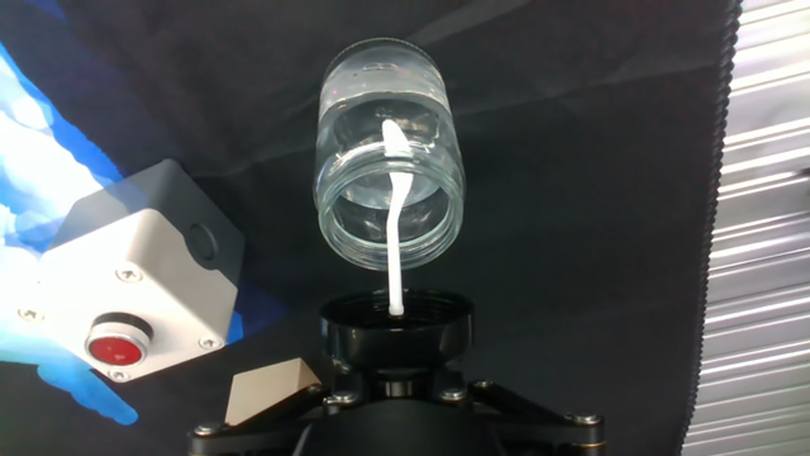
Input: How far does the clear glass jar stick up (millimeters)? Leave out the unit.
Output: 95
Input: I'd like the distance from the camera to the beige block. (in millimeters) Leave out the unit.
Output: 448
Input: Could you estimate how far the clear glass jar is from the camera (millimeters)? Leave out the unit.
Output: 253
